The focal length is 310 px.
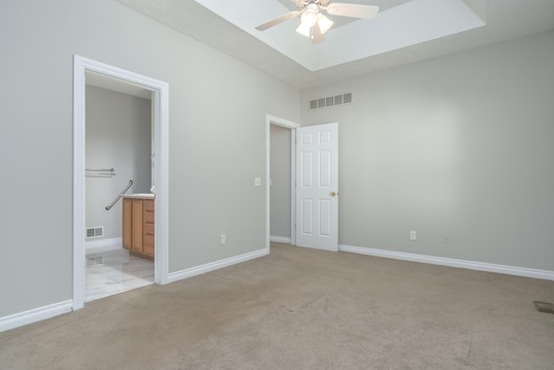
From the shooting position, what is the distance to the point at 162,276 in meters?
3.35

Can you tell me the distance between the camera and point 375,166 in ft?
15.9

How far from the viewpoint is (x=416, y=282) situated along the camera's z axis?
3.47 meters

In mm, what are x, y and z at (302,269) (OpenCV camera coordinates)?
(334, 1096, 4010)

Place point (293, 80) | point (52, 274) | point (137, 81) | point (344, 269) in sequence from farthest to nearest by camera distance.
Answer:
point (293, 80) → point (344, 269) → point (137, 81) → point (52, 274)

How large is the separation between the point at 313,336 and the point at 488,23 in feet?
12.1

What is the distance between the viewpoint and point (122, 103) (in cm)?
591

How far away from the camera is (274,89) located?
5062 mm

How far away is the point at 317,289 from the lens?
3243mm

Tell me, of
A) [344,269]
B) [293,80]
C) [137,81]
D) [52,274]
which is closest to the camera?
[52,274]

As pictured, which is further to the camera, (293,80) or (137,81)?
(293,80)

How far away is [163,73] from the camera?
3.38 metres

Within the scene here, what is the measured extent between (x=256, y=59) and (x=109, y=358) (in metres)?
3.78

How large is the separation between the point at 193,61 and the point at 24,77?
5.74ft

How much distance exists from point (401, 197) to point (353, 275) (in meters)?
1.56

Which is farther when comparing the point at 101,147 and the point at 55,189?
the point at 101,147

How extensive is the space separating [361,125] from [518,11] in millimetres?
2261

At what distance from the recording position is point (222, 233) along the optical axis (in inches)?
161

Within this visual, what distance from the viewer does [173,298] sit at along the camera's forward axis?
9.68 ft

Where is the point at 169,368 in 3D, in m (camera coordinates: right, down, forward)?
(-0.63, 1.08, 1.82)

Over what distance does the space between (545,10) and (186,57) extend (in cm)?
380

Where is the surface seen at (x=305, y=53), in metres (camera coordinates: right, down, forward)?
(0.42, -1.93, 4.55)
